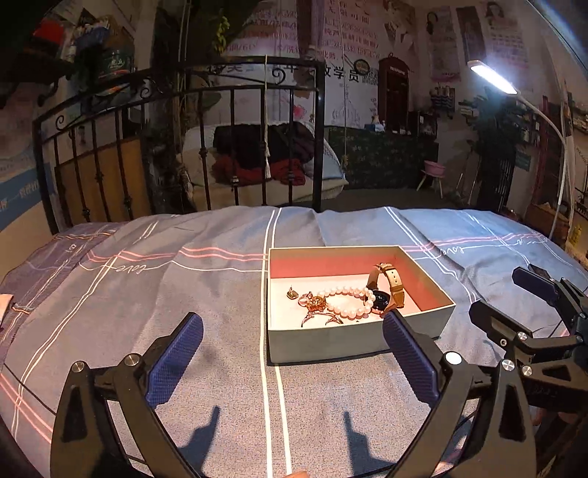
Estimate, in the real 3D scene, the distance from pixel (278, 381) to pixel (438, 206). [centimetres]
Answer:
268.6 cm
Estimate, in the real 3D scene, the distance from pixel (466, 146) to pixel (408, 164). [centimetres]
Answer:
92.9 cm
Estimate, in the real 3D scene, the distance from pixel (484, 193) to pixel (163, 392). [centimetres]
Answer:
284.0 cm
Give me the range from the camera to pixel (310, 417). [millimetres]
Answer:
144 mm
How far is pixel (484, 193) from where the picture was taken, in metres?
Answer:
1.784 m
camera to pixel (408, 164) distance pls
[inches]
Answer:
100.4 in
